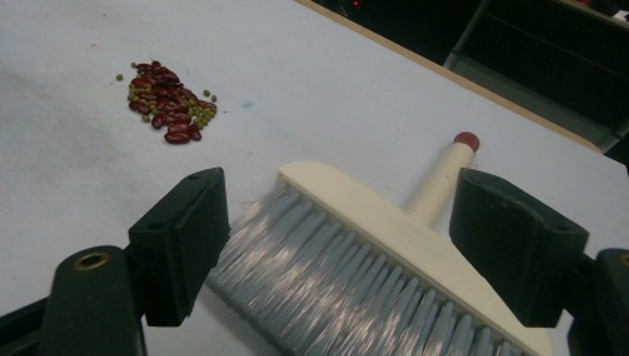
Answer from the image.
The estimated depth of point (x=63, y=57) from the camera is 10 inches.
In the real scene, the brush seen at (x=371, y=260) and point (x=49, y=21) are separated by 13 inches, point to point.
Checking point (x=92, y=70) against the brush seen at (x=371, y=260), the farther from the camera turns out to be point (x=92, y=70).
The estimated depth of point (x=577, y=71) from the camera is 52 inches.
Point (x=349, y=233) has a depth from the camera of 7 inches.
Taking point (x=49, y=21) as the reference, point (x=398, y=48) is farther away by 10 inches.
